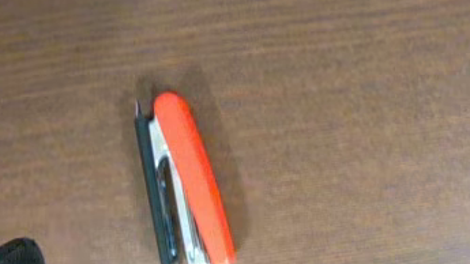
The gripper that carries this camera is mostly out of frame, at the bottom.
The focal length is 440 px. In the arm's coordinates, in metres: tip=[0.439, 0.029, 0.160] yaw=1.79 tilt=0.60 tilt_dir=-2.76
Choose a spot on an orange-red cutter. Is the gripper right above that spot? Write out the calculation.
Orange-red cutter: pixel (177, 170)
Going straight down, the gripper lands at: (294, 198)
Gap right in the image ≈ -0.065 m
Gap up in the image ≈ 0.016 m
Image right, in the arm's axes = (cos(yaw), sin(yaw)) = (cos(1.79), sin(1.79)) = (-0.217, 0.976)
Image up, in the arm's axes = (-sin(yaw), cos(yaw)) = (-0.976, -0.217)
Move = gap right · image right + gap up · image up = -0.065 · (-0.217, 0.976) + 0.016 · (-0.976, -0.217) = (-0.002, -0.067) m
New position = tip + move = (0.439, 0.029) + (-0.002, -0.067) = (0.437, -0.038) m
Distance to move = √((-0.002)² + (-0.067)²) = 0.067 m
Lined up (within 0.02 m)? 0.067 ≥ 0.02, so no
